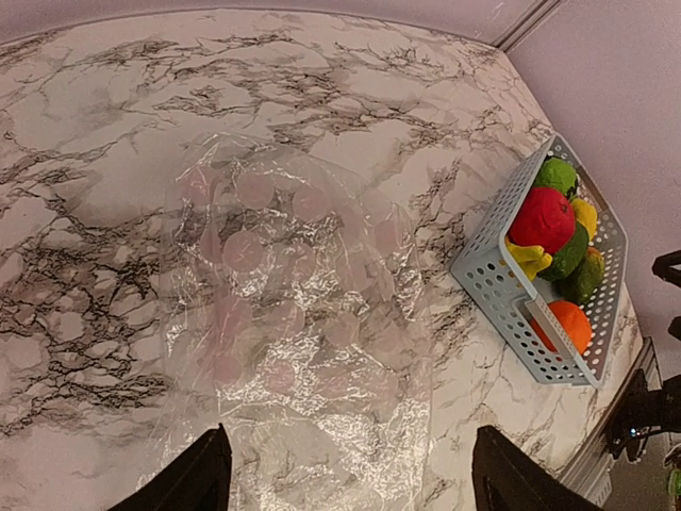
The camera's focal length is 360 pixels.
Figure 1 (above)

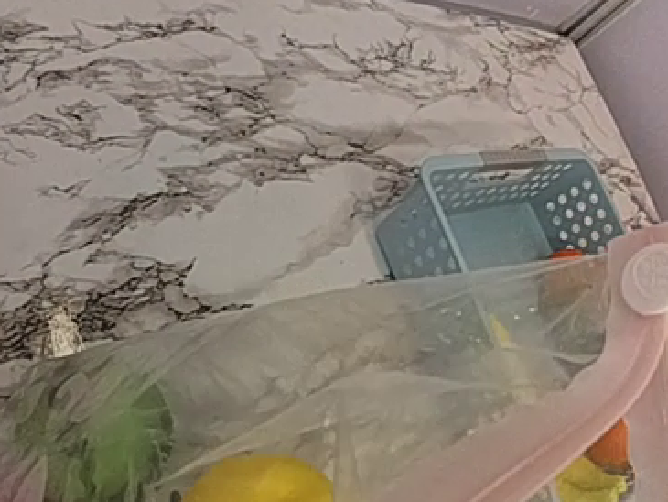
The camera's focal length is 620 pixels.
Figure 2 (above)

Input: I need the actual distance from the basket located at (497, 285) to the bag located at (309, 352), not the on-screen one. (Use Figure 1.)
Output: I'd say 7.3 inches.
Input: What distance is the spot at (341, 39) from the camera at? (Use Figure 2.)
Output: Approximately 22.1 inches.
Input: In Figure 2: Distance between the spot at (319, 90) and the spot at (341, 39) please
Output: About 3.1 inches apart.
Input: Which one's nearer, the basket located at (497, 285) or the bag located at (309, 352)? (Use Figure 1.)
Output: Closer: the bag
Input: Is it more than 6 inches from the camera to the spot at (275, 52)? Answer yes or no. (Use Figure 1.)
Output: yes
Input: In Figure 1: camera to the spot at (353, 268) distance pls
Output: 12.5 inches, roughly.
